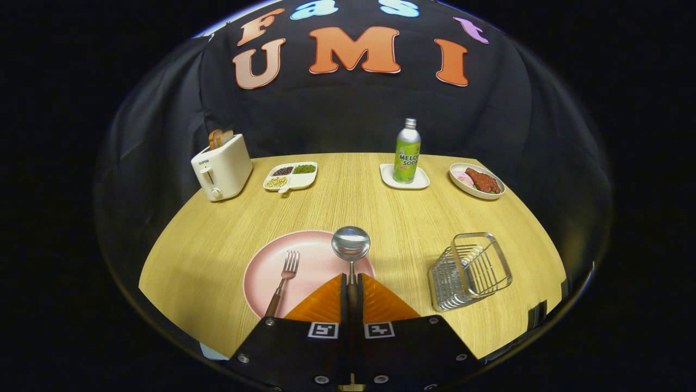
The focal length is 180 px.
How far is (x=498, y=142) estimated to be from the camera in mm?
614

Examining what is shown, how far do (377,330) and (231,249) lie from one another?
341 mm

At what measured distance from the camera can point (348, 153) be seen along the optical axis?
0.669m

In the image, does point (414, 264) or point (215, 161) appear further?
point (215, 161)

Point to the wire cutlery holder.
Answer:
[471, 270]

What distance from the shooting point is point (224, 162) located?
0.370 metres

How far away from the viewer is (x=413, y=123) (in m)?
0.362

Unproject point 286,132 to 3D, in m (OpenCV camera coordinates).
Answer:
(-0.295, -0.367, 0.705)

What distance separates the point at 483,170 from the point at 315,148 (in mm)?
691

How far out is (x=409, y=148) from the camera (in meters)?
0.391

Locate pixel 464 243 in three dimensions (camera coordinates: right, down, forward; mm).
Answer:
(216, 88, 288)

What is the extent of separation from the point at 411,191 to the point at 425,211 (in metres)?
0.085

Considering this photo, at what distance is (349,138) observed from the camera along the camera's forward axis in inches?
27.93

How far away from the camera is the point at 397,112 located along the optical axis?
0.612 metres

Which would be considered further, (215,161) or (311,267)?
(215,161)

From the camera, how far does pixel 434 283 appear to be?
0.680 feet

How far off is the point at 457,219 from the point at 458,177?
0.192m

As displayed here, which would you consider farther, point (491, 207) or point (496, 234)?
point (491, 207)
